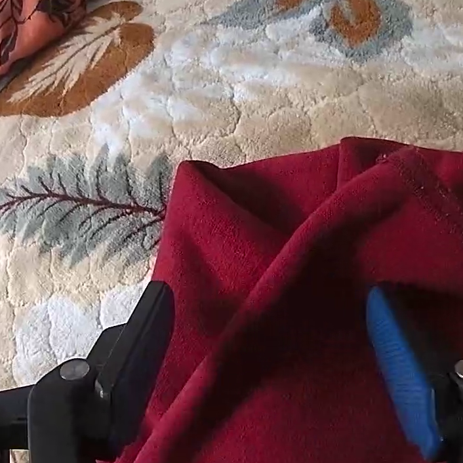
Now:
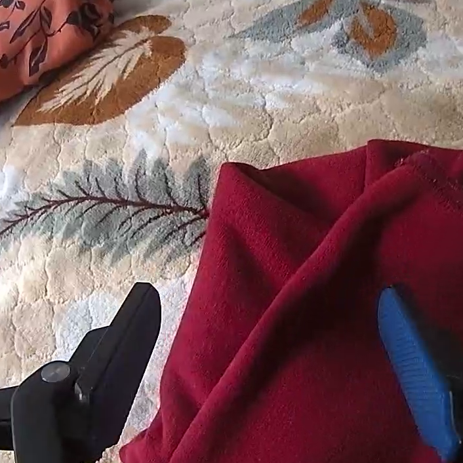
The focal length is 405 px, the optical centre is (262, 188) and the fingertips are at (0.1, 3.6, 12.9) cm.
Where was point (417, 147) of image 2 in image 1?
[397, 146]
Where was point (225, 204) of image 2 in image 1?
[181, 206]
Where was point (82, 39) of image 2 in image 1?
[52, 27]
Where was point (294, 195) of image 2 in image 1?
[253, 198]
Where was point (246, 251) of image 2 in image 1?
[202, 258]
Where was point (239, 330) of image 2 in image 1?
[200, 340]
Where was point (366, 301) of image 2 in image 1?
[334, 312]
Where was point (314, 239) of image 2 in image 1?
[274, 246]
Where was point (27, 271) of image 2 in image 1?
out of view
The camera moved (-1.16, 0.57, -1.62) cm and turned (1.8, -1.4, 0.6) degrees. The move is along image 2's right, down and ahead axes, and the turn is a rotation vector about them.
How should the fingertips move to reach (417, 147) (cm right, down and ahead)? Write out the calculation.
Same point in image 1: (397, 146)
Lens distortion: too large to triangulate
Depth by eye ≈ 16.6 cm
Right of the camera ≈ 6.7 cm
Down from the camera ≈ -1.8 cm
From the fingertips = (right, down, depth) - fingertips = (6.7, -1.8, 16.6) - (0.1, 3.6, 12.9) = (6.6, -5.4, 3.7) cm
Would the fingertips close on that exact spot? no
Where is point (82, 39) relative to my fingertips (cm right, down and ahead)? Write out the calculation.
Same point in image 1: (52, 27)
Lens distortion: too large to triangulate
Depth by eye ≈ 28.4 cm
Right of the camera ≈ -14.4 cm
Down from the camera ≈ -11.9 cm
From the fingertips = (right, down, depth) - fingertips = (-14.4, -11.9, 28.4) - (0.1, 3.6, 12.9) = (-14.5, -15.5, 15.5) cm
Would the fingertips close on that exact spot? no
